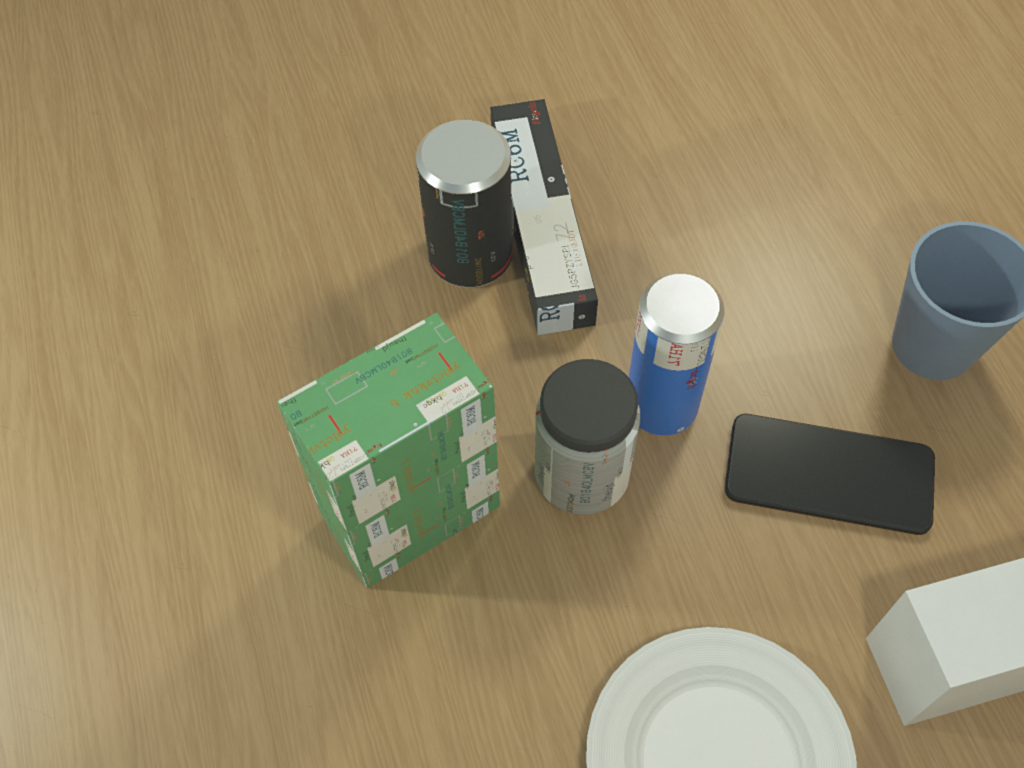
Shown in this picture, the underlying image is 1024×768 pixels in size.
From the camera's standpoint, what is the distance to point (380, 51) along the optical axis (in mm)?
1017

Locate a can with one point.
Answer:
[674,350]

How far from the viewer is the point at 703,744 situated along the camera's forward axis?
2.357ft

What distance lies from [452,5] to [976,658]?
70.5cm

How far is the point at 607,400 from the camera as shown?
71.9 cm

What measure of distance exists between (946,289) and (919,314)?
0.08 m

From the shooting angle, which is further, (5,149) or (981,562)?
(5,149)

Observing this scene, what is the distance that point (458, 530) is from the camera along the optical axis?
0.79m

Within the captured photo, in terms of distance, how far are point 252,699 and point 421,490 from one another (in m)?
0.18

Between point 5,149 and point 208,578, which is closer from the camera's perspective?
point 208,578

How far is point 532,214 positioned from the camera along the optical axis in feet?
2.89

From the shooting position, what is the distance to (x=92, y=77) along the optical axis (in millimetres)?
1006

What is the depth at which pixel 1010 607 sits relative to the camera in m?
0.67

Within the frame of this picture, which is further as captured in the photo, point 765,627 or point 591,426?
point 765,627

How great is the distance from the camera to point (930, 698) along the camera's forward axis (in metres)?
0.68

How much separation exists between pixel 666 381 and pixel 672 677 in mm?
189

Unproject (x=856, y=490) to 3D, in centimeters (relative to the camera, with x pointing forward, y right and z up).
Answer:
(79.7, 23.7, -7.3)

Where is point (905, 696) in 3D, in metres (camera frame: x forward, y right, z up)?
(0.713, 0.242, -0.192)
